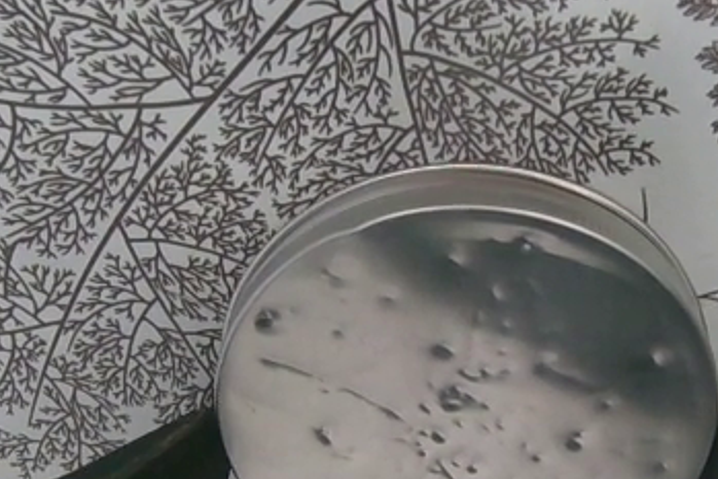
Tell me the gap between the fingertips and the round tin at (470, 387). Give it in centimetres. 2.3 cm
